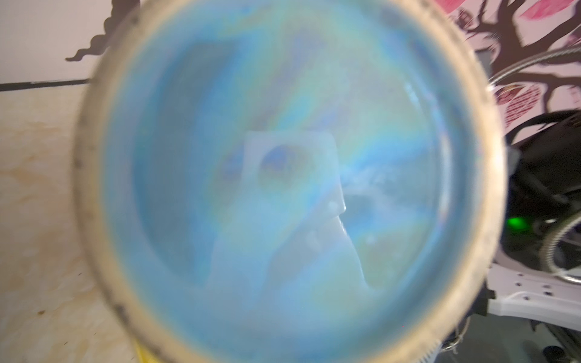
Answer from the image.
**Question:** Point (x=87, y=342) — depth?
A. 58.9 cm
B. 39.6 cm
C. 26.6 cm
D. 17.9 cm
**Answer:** C. 26.6 cm

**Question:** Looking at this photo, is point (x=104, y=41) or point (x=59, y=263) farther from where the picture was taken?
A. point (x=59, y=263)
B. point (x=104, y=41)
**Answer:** B. point (x=104, y=41)

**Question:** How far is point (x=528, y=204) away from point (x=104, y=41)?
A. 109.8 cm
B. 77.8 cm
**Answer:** B. 77.8 cm

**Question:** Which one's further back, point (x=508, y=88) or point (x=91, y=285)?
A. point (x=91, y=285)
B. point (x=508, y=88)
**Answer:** B. point (x=508, y=88)

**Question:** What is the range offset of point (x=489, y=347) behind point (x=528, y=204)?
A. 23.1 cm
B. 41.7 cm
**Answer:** A. 23.1 cm

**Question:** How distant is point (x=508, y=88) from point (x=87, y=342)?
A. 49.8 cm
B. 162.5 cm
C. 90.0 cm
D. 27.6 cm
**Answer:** C. 90.0 cm

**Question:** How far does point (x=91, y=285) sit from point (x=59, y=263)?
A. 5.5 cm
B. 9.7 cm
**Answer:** A. 5.5 cm

